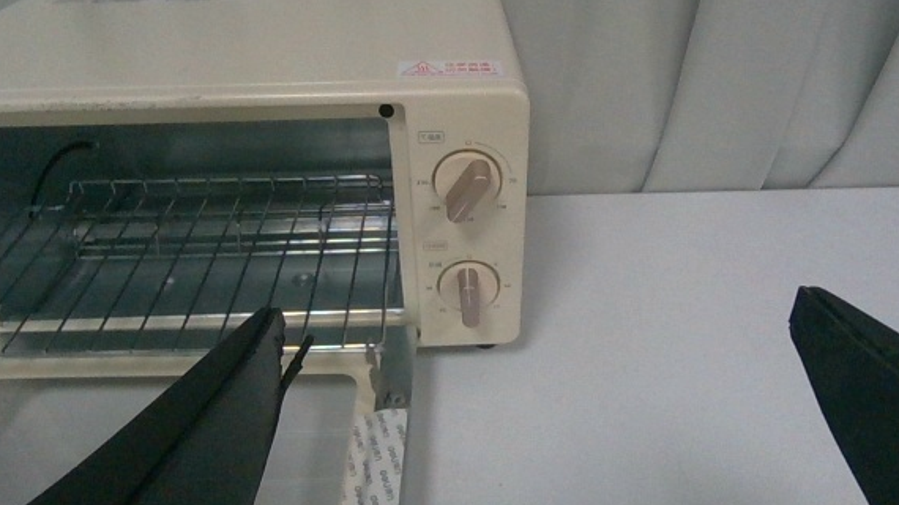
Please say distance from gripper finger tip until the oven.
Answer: Roughly 248 mm.
